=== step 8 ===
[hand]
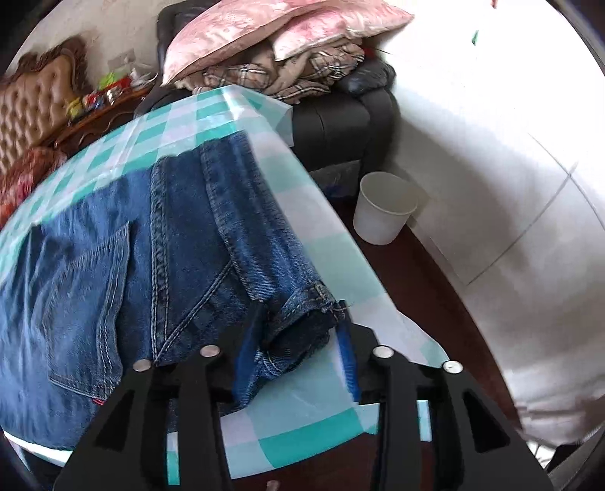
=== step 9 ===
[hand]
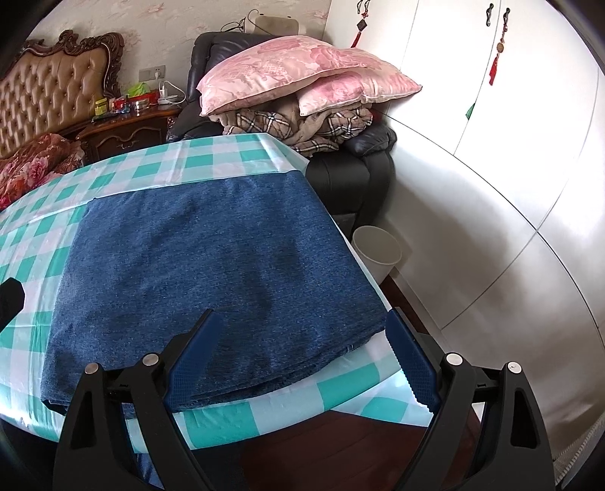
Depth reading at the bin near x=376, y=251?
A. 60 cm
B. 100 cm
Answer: B
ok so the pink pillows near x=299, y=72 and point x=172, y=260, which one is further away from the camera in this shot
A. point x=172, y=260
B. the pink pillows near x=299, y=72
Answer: B
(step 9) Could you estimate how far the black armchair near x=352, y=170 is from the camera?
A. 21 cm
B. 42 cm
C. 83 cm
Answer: C
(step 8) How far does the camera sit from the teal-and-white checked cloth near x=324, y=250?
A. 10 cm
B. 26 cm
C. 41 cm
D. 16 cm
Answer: D
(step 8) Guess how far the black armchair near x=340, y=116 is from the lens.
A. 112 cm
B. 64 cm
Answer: B
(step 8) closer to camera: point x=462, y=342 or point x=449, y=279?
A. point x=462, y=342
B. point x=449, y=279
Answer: A
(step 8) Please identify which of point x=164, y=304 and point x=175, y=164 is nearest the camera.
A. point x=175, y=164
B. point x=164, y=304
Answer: B
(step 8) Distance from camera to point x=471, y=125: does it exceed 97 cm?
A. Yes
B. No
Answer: B
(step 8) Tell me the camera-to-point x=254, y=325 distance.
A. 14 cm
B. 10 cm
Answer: B
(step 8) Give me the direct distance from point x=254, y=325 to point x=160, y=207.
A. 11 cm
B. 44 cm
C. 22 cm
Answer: A
